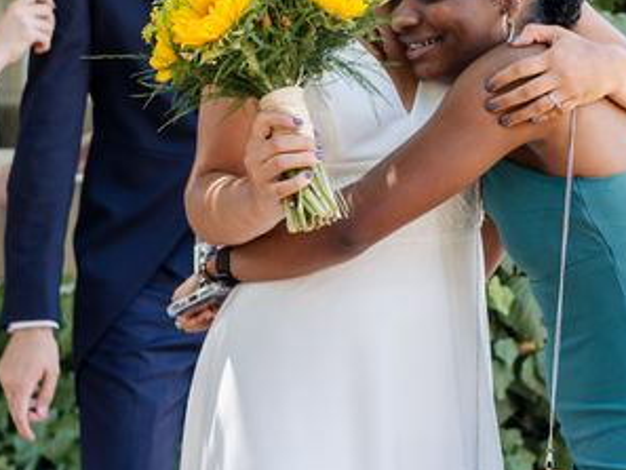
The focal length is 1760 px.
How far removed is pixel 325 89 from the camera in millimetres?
2413

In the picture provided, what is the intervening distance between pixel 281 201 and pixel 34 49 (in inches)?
50.9

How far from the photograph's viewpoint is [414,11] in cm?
242

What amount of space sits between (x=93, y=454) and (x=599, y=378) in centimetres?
137

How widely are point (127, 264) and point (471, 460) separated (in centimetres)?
112

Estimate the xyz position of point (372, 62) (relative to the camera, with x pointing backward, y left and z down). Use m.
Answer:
(-2.46, -0.08, -0.24)

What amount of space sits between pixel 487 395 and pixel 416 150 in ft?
1.45

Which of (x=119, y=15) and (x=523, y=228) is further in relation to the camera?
(x=119, y=15)

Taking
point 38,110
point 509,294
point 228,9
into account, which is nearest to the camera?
point 228,9

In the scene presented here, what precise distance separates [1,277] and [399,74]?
3835mm

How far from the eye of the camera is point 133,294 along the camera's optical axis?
3437 mm

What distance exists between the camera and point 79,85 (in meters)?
3.43

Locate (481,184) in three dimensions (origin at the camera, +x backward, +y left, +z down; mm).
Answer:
(-2520, -242, -73)

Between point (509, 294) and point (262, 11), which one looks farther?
point (509, 294)

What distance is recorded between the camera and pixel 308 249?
237 centimetres

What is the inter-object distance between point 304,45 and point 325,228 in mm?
257

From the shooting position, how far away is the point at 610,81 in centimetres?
235

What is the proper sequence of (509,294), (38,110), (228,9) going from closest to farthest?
(228,9)
(38,110)
(509,294)

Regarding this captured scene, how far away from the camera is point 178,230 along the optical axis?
3.45 meters

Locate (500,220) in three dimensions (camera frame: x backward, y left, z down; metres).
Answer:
(-2.46, -0.26, -0.02)

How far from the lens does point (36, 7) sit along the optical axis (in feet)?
11.1

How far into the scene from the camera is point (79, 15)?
135 inches
